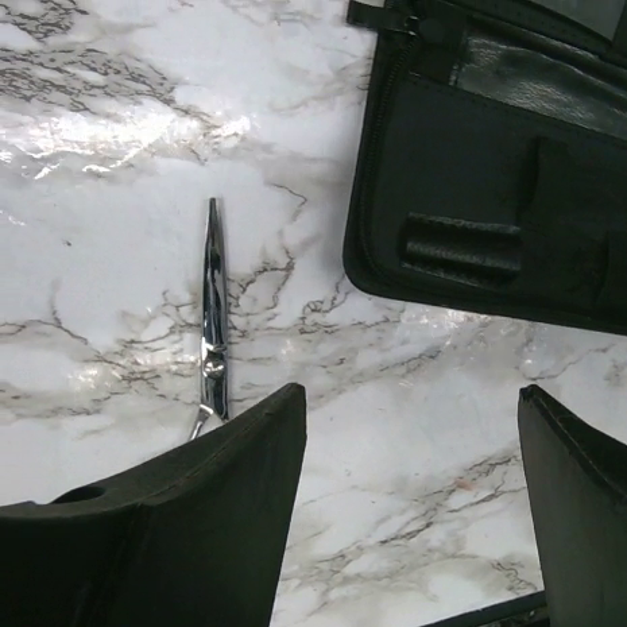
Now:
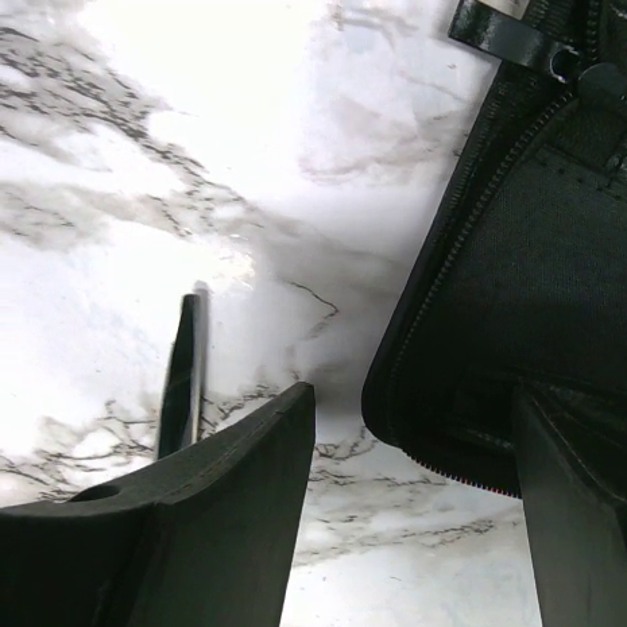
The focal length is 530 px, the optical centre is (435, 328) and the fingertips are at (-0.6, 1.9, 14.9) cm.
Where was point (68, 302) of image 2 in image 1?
[133, 220]
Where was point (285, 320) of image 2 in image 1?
[274, 211]
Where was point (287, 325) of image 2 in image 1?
[276, 215]
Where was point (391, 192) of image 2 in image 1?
[326, 116]
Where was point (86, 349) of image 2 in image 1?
[146, 253]
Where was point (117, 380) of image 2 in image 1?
[169, 274]
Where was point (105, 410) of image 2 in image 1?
[162, 299]
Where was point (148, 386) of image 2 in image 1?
[190, 275]
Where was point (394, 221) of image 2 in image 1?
[332, 135]
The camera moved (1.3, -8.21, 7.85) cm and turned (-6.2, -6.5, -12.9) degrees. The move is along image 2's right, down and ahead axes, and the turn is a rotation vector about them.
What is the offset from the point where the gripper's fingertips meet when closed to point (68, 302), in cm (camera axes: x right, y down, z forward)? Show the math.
Same point in image 1: (133, 220)
Lens distortion: small
Corrected for the turn = (133, 220) rotated by (6.2, 6.5, 12.9) degrees = (236, 109)
Disparity in y = 109 − 302 = -193 px
Pixels from centre = 109 − 328 = -219 px
Depth = (focal length × move down − pixels from centre × move ahead) ÷ disparity = (530 × (-8.21) − (-219) × 7.85) ÷ (-193) = (-4351.3 − (-1719.15)) ÷ (-193) = -2632.15 ÷ (-193) = 13.6 cm
Right of the camera = (x − centre x) × depth ÷ focal length = (68 − 435) × 13.6 ÷ 530 = -9.4 cm
Down from the camera = (y − centre y) × depth ÷ focal length = (302 − 328) × 13.6 ÷ 530 = -0.7 cm
Offset = (right, down, depth) − fingertips = (-9.4, -0.7, 13.6) − (-0.6, 1.9, 14.9) = (-8.8, -2.6, -1.3) cm
Would the fingertips close on that exact spot? no
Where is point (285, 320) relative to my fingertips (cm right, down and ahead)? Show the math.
Same point in image 1: (274, 211)
Lens distortion: small
Corrected for the turn = (274, 211) rotated by (6.2, 6.5, 12.9) degrees = (370, 126)
Disparity in y = 126 − 320 = -194 px
Pixels from centre = 126 − 328 = -202 px
Depth = (focal length × move down − pixels from centre × move ahead) ÷ disparity = (530 × (-8.21) − (-202) × 7.85) ÷ (-194) = (-4351.3 − (-1585.7)) ÷ (-194) = -2765.6 ÷ (-194) = 14.3 cm
Right of the camera = (x − centre x) × depth ÷ focal length = (285 − 435) × 14.3 ÷ 530 = -4.0 cm
Down from the camera = (y − centre y) × depth ÷ focal length = (320 − 328) × 14.3 ÷ 530 = -0.2 cm
Offset = (right, down, depth) − fingertips = (-4.0, -0.2, 14.3) − (-0.6, 1.9, 14.9) = (-3.4, -2.1, -0.6) cm
Would the fingertips close on that exact spot? no
